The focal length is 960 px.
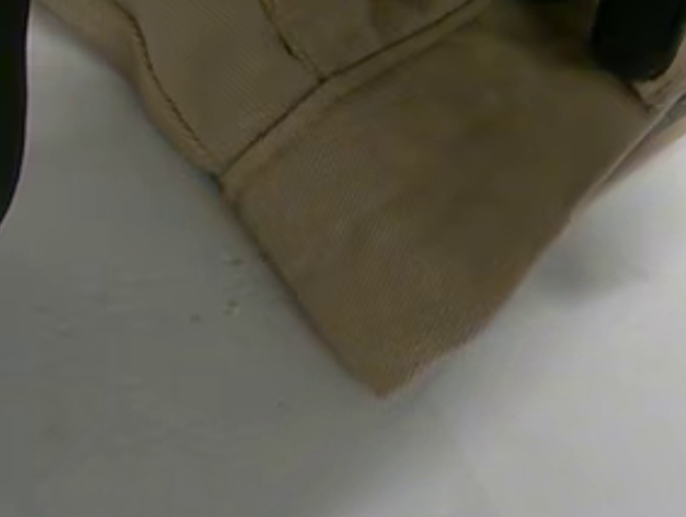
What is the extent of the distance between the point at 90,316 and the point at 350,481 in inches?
1.65

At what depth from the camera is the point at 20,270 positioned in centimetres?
12.5

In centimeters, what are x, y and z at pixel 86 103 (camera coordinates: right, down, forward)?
(-3.8, -2.3, 14.3)

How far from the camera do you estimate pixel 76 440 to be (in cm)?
11.8

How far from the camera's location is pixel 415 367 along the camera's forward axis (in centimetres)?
14.5

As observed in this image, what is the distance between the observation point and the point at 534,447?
15.6 centimetres

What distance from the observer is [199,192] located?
0.478 ft

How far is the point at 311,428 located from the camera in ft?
0.446

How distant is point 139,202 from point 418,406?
5.2cm

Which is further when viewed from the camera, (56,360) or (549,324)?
(549,324)

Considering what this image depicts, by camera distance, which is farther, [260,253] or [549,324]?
[549,324]

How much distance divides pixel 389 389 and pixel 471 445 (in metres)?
0.017

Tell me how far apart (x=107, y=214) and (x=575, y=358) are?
0.287 feet

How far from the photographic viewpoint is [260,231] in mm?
144

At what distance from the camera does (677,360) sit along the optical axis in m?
0.188

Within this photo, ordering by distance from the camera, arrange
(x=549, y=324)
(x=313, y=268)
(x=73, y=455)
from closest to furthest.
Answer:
(x=73, y=455) → (x=313, y=268) → (x=549, y=324)

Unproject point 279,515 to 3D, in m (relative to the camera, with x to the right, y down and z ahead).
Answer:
(-0.008, 0.033, 0.127)

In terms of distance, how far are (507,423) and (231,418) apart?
4.9cm

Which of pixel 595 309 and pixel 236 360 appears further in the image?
pixel 595 309

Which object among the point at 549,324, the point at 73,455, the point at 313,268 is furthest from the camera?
the point at 549,324

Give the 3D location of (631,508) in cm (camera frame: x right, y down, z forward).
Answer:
(4.9, 4.2, 16.1)

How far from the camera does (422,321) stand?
144mm
